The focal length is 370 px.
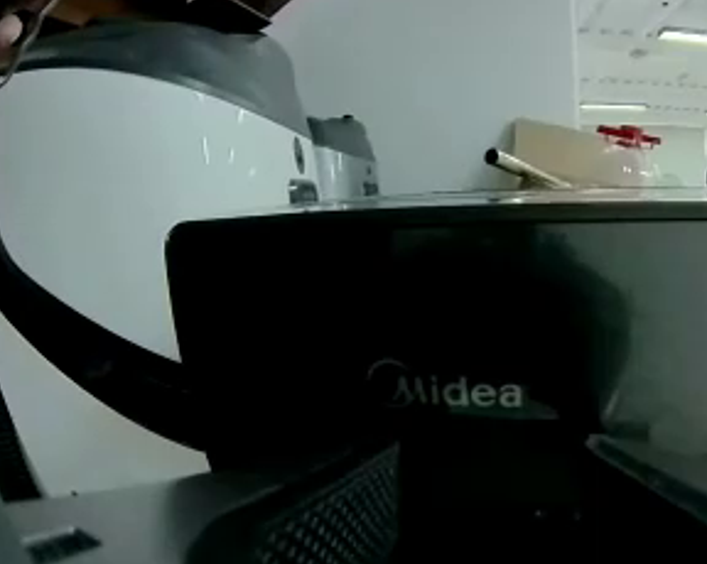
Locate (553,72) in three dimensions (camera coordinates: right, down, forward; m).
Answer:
(0.756, -0.880, 1.215)

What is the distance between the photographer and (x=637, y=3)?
6.773 ft

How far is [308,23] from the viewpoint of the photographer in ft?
4.688

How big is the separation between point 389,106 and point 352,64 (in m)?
0.238

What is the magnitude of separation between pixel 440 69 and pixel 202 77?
1.274 meters

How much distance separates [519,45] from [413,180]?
72.3 cm

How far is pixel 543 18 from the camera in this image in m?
1.164

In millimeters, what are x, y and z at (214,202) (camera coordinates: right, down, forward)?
(-144, -79, 392)

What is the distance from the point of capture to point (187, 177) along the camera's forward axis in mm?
365

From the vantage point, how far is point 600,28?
2668mm

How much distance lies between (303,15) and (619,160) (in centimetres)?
140.5

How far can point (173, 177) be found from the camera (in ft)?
1.162

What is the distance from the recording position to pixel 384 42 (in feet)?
4.522

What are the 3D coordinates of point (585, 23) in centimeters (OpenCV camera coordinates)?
(208.6, -265.2, 266.2)

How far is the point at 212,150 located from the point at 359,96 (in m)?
1.267

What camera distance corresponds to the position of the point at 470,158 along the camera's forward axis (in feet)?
4.629

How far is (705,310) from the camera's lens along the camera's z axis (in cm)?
6.4

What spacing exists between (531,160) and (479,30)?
1.987 ft
